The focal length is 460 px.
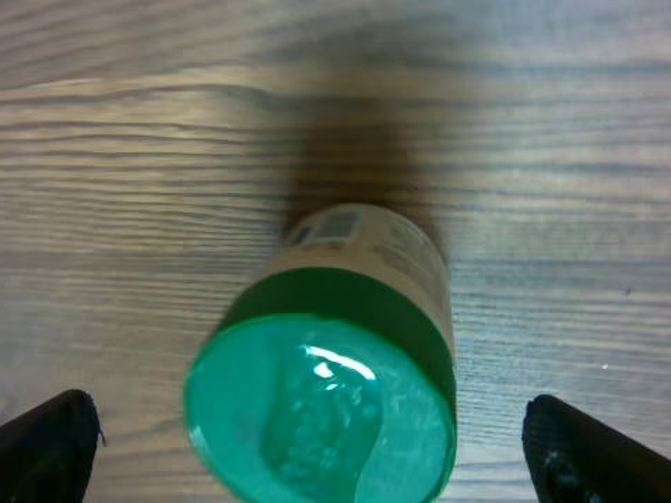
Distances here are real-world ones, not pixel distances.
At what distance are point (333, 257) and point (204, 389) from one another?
4.5 cm

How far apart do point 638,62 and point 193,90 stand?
0.146 metres

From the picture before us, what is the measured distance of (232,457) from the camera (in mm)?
111

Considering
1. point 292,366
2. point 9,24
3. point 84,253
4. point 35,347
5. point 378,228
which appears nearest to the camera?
point 292,366

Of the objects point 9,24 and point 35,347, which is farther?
point 35,347

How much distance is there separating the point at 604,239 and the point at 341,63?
4.29 inches

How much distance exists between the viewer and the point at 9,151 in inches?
7.43

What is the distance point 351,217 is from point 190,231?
78 millimetres

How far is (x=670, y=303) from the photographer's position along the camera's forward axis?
16.5 cm

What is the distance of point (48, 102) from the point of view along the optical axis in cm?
17.7

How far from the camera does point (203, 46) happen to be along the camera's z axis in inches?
6.27

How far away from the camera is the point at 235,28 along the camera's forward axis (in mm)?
155

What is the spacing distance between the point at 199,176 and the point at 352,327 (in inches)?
4.36

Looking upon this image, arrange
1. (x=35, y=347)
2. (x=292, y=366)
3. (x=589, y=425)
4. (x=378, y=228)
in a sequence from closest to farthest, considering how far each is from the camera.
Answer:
(x=589, y=425)
(x=292, y=366)
(x=378, y=228)
(x=35, y=347)

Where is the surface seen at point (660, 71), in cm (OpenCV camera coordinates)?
(9.8, -5.4, 14.0)

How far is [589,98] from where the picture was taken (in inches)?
5.73

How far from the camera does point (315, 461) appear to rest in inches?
4.23

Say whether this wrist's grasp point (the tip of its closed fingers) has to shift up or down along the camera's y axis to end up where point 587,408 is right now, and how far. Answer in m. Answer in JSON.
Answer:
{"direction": "down", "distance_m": 0.029}

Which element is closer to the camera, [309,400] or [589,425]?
[589,425]

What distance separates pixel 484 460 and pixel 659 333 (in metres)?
0.088

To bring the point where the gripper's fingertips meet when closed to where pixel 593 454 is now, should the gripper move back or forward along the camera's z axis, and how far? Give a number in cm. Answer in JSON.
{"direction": "back", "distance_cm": 2.1}

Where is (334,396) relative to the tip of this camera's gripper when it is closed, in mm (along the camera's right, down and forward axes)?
(5, -2, 6)

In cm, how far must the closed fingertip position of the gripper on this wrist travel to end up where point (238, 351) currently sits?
2.2

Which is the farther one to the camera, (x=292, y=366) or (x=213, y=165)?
(x=213, y=165)

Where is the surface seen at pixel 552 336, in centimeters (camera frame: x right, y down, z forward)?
(8.3, 3.2, 17.7)

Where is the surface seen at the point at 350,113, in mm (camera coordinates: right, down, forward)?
(5, -48, 159)

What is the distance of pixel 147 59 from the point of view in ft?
0.538
